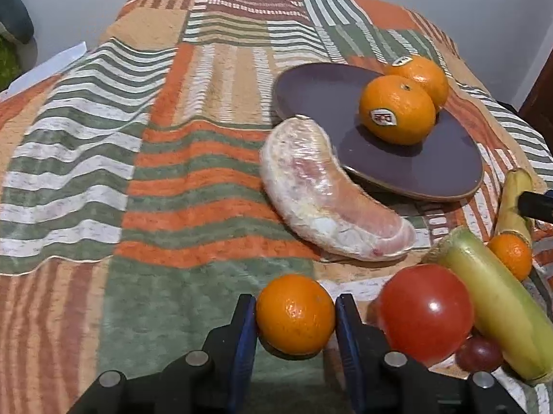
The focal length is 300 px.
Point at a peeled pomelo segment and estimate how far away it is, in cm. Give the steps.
Location: (322, 205)
Opposite edges: (268, 137), (383, 260)
Size in the image = √((383 - 268)² + (260 - 137)²) = 168 px
Real size ≈ 9.5 cm
Depth = focal length × real size / size in the image = 300 × 9.5 / 168 = 17.0 cm
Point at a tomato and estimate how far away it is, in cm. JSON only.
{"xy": [424, 309], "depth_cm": 11.1}
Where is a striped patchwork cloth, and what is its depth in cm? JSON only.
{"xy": [105, 225], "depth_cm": 14.3}
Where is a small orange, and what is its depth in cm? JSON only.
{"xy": [397, 109], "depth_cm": 19.5}
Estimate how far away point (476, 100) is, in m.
0.345
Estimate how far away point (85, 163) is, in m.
0.157
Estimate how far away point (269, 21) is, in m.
0.374
